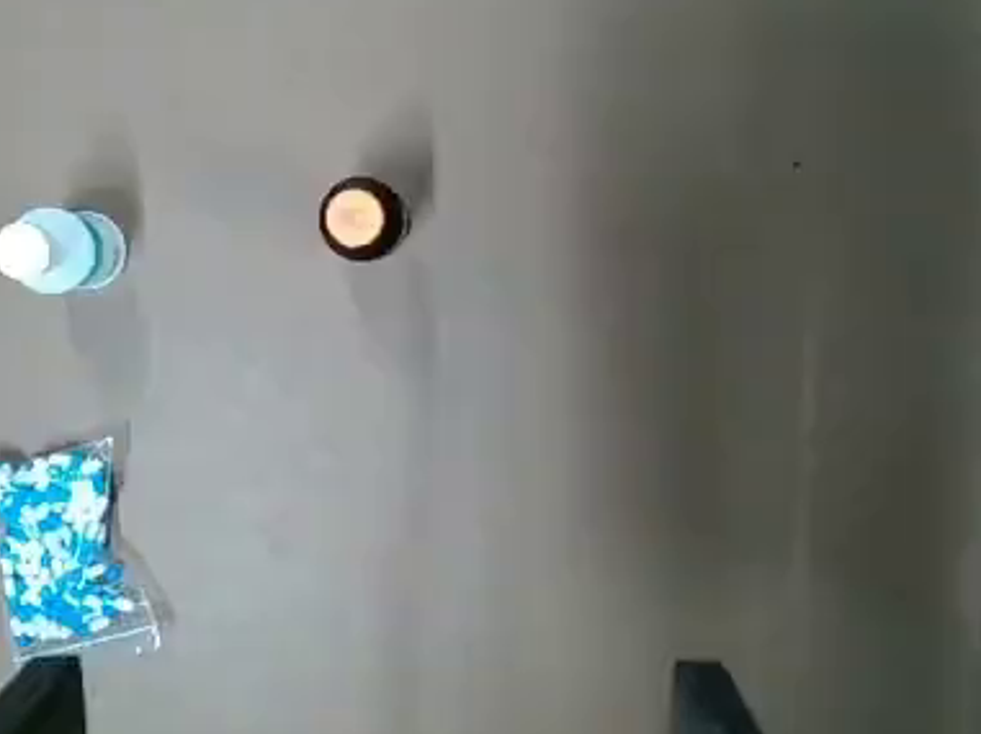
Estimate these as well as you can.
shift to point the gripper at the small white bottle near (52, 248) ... Left by 0.195 m, up by 0.058 m.
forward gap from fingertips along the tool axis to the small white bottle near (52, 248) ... 0.363 m.
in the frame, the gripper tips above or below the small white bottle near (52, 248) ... Below.
